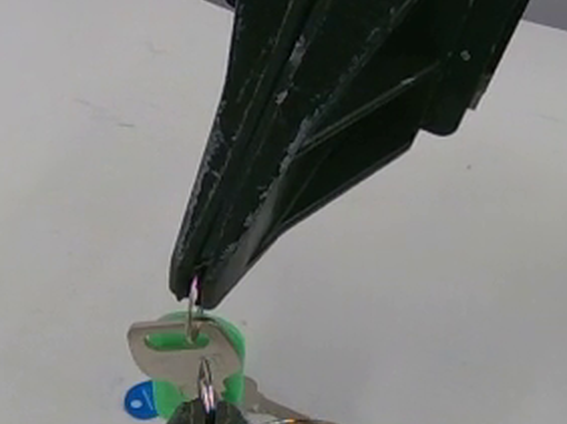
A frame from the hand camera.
Is it the surface at 198,264 or the surface at 539,254 that's closer to the camera?
Answer:
surface at 198,264
For my depth test, please say which of the surface at 75,262 and the surface at 310,412 is the farther object.
Answer:
surface at 75,262
distance from camera to the surface at 97,185 in millimetres? Digits only.
Answer:
520
Give me the direct distance from the surface at 19,336 to the surface at 310,412. (in millimetres) Digits only.
Answer:
165
How far does the camera sit from the surface at 77,141 in millimetres? Digits only.
Answer:
553
Judge whether the surface at 19,336 lies more than 960 mm away from the camera.
Answer:
no
How far does the surface at 77,141 sit from the surface at 539,254 in millimetres? Digits only.
Answer:
316
